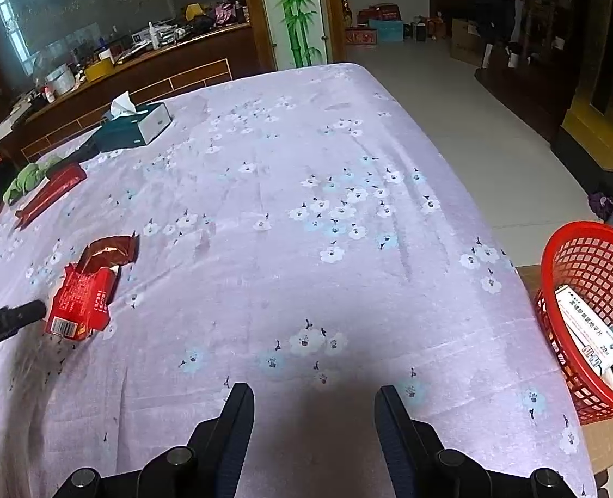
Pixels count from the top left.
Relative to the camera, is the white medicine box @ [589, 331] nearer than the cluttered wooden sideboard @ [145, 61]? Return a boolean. True
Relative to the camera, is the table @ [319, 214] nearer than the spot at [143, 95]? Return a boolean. True
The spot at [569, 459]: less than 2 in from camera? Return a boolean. False
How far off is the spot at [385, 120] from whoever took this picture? Looks like 47.1 cm.
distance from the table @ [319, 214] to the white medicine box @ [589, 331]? ~31.6 cm
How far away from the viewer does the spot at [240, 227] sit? Looks like 35.1 cm.
